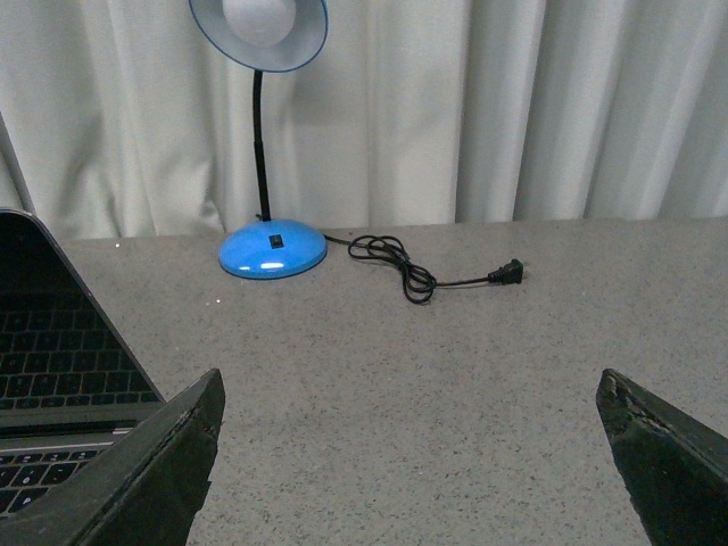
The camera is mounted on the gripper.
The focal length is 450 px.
Which is closer: the point at [606, 403], the blue desk lamp? Use a full sentence.
Answer:
In the comparison between the point at [606, 403] and the blue desk lamp, the closer to the camera is the point at [606, 403].
Which is farther from the spot the photo was taken from, the point at [102, 264] or the point at [606, 345]? Use a full sentence.
Answer:
Of the point at [102, 264] and the point at [606, 345], the more remote from the camera is the point at [102, 264].
I'm wondering how far the point at [203, 214] is from the point at [391, 120]. Use a full sentence.
Answer:
Between the point at [391, 120] and the point at [203, 214], the distance is 11.7 inches.
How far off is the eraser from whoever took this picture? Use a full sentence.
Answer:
This image doesn't seem to have an eraser in it.
